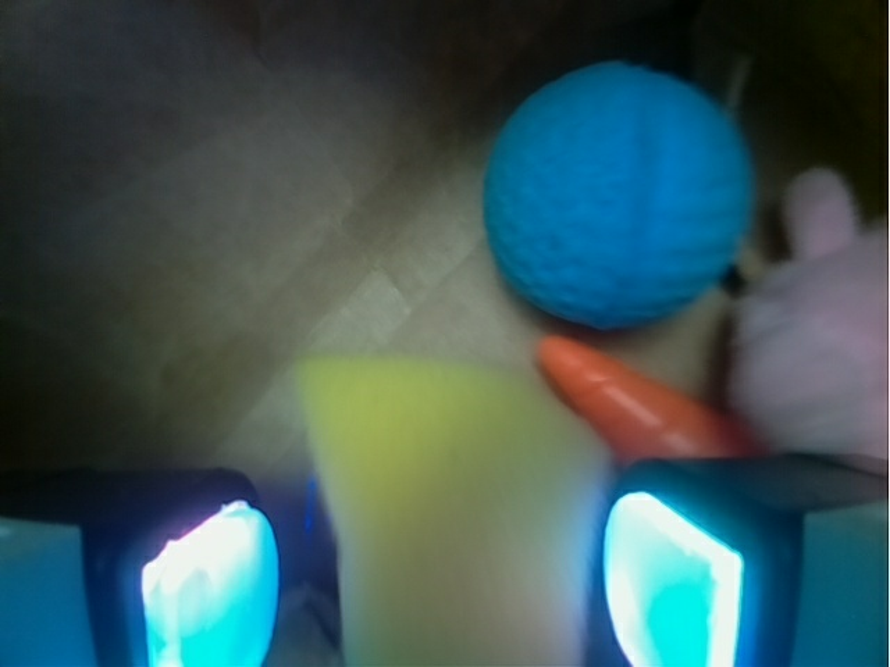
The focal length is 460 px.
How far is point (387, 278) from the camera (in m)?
0.09
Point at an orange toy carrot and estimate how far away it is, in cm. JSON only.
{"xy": [626, 403], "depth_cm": 7.3}
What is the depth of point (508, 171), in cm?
6.5
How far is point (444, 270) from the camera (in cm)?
8.7
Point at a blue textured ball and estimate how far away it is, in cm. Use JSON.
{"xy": [619, 195], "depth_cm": 5.6}
